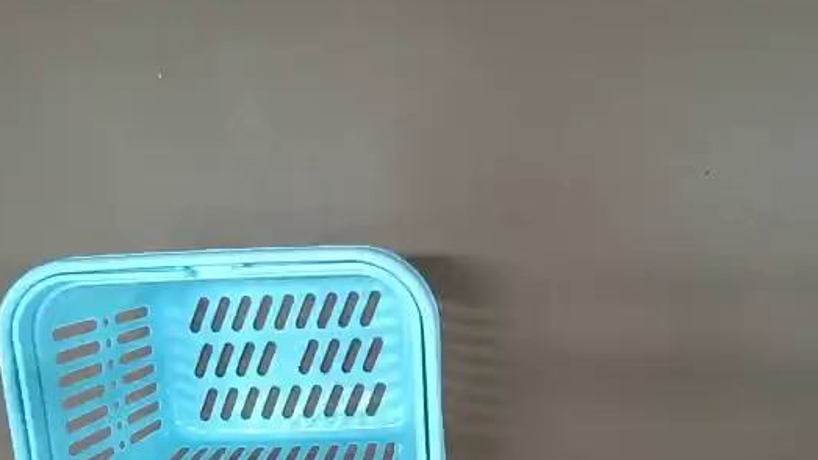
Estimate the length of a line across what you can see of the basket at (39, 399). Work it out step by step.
Physical size ≈ 32.3 cm
Edge pixels: (6, 415), (441, 398)
Apparent size = √((441 − 6)² + (415 − 398)²) = 435 px
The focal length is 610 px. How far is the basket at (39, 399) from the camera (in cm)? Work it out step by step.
Depth = focal length × physical size / apparent size = 610 × 32.3 / 435 = 45.3 cm
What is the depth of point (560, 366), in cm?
61.7
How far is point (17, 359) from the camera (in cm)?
44.3
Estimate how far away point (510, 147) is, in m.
0.585
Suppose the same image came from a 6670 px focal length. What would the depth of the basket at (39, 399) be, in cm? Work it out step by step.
Depth = focal length × physical size / apparent size = 6670 × 32.3 / 435 = 495.3 cm
